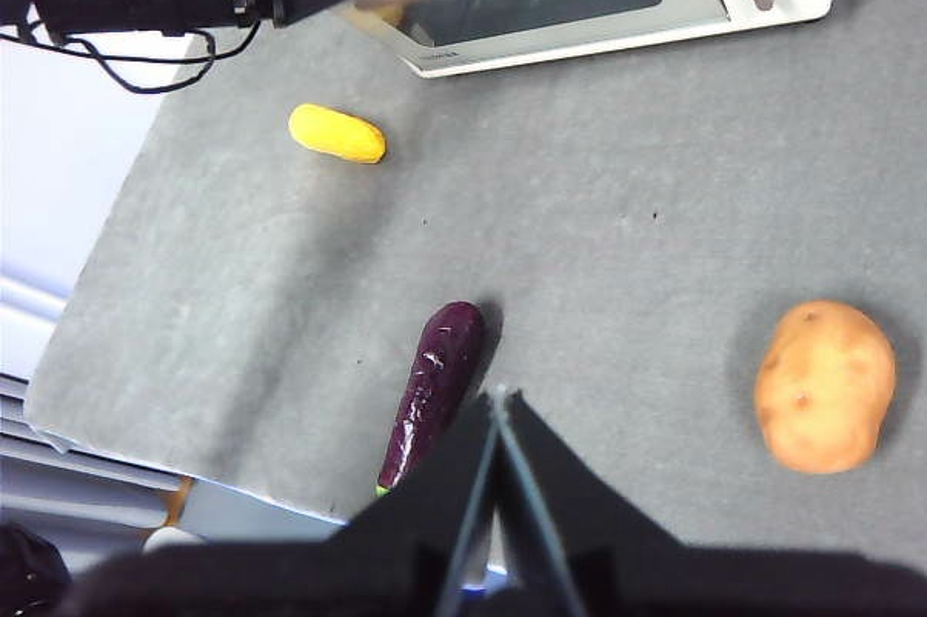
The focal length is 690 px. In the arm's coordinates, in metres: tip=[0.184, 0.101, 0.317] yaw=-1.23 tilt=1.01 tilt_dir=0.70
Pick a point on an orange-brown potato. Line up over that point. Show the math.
Orange-brown potato: pixel (827, 385)
Spot straight below the gripper: (785, 592)
Error right in the image ≈ 0.047 m
Error up in the image ≈ 0.085 m
Image right, in the arm's axes = (cos(yaw), sin(yaw)) = (cos(-1.23), sin(-1.23)) = (0.334, -0.942)
Image up, in the arm's axes = (-sin(yaw), cos(yaw)) = (0.942, 0.334)
Move = error right * image right + error up * image up = 0.047 * (0.334, -0.942) + 0.085 * (0.942, 0.334) = (0.096, -0.016) m
New position = tip + move = (0.184, 0.101) + (0.096, -0.016) = (0.280, 0.085) m
Length of the move = sqrt(0.096^2 + (-0.016)^2) = 0.097 m
Already lined up (within 0.02 m)? 0.097 >= 0.02, so no
